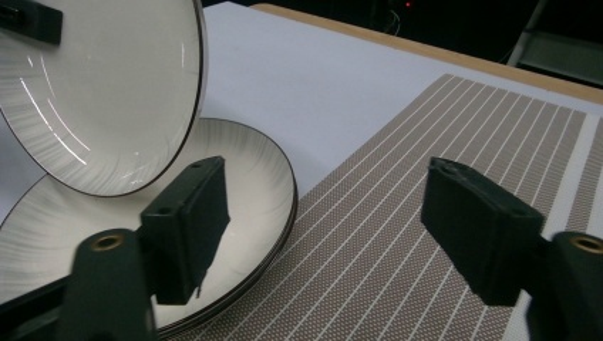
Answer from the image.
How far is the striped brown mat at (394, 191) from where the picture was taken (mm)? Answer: Around 247 mm
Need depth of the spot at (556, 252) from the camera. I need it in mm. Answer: Around 61 mm
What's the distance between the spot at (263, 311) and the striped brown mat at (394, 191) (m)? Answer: Around 0.135 m
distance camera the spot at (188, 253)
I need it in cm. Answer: Around 7.1 cm
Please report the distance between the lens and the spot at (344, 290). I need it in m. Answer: Around 0.189 m
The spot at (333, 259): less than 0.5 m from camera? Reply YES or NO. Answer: YES
